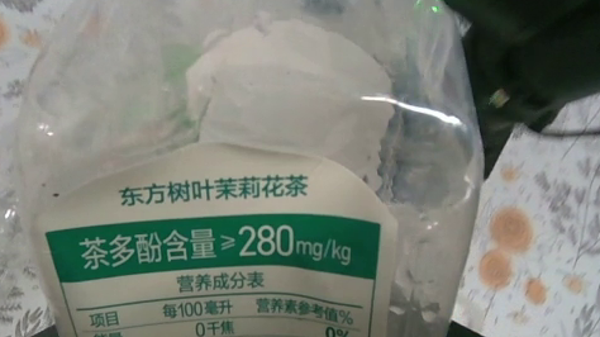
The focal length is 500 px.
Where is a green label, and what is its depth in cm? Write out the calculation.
Pixel: (339, 246)
Endpoints: (51, 249), (378, 245)
Size in the image = √((378 - 51)² + (249 - 245)²) = 327 px
True size ≈ 4.0 cm
Distance from the camera = focal length · true size / size in the image = 500 · 4.0 / 327 = 6.1 cm
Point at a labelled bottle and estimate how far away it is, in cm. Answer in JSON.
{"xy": [250, 146], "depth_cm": 5.9}
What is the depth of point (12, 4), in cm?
43.1
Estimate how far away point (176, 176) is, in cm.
5.9
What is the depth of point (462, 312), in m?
0.401
